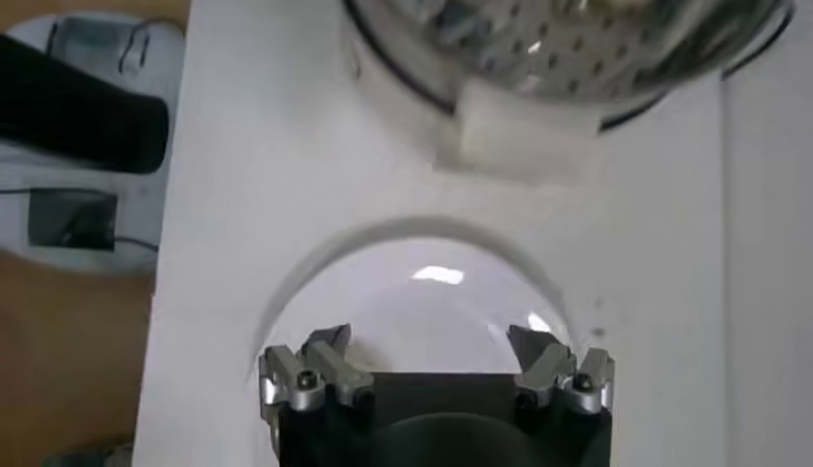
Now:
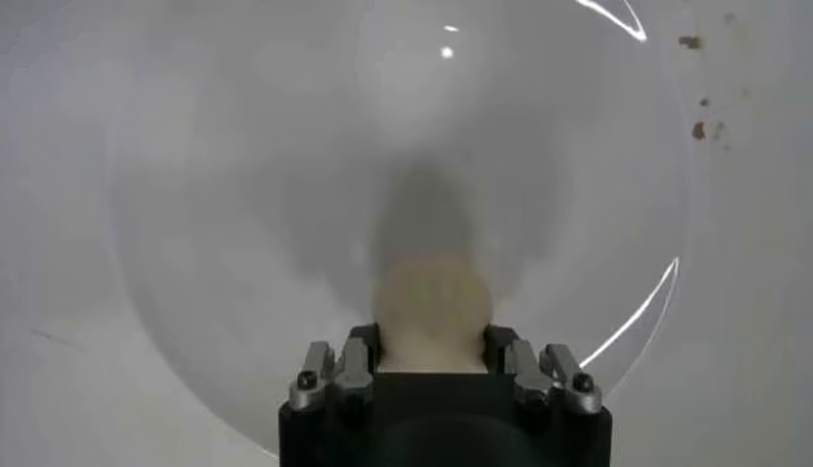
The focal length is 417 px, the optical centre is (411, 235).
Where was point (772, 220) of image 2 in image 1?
[638, 445]
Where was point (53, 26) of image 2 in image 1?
[228, 267]
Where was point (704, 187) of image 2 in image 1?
hidden
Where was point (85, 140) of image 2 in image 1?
[232, 338]
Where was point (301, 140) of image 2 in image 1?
[361, 357]
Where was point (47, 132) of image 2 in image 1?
[211, 330]
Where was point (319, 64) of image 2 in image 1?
[380, 314]
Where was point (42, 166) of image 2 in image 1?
[204, 351]
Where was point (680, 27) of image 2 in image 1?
[597, 318]
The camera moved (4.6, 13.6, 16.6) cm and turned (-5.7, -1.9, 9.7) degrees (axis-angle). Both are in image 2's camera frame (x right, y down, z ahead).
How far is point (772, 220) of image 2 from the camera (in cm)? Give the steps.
Same point in image 1: (638, 445)
Lens distortion: small
Corrected for the turn = (638, 445) rotated by (5.7, 1.9, -9.7) degrees = (675, 358)
Parallax in y = 358 - 220 = 138 px
Pixels from centre = 358 - 235 = 123 px
Depth = (focal length * move down - pixels from centre * move ahead) / parallax = (417 * 13.6 - 123 * 16.6) / 138 = (5671.2 - 2041.8) / 138 = 3629.4 / 138 = 26.3 cm
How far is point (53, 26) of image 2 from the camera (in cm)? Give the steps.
Same point in image 1: (228, 267)
Lens distortion: small
Corrected for the turn = (228, 267) rotated by (5.7, 1.9, -9.7) degrees = (250, 254)
Parallax in y = 254 - 26 = 228 px
Pixels from centre = 254 - 235 = 19 px
Depth = (focal length * move down - pixels from centre * move ahead) / parallax = (417 * 13.6 - 19 * 16.6) / 228 = (5671.2 - 315.4) / 228 = 5355.8 / 228 = 23.5 cm
